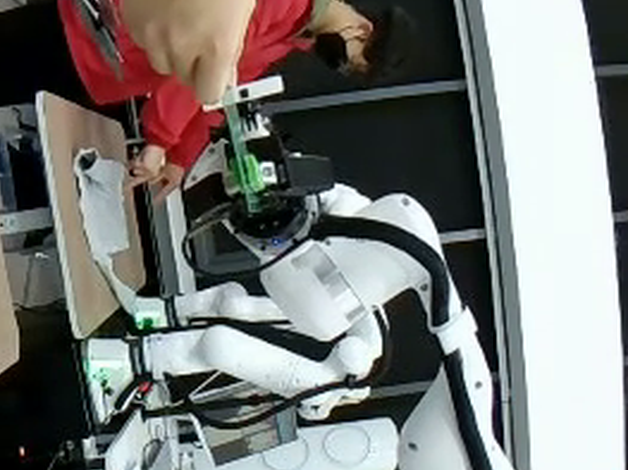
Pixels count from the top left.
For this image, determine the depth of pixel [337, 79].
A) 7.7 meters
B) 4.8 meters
B
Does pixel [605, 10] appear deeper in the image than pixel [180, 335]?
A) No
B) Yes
B
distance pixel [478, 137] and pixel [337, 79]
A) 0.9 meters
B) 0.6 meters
A
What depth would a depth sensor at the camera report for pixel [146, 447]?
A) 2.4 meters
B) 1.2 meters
A
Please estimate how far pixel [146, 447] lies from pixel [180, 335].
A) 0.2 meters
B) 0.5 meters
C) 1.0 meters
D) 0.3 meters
B
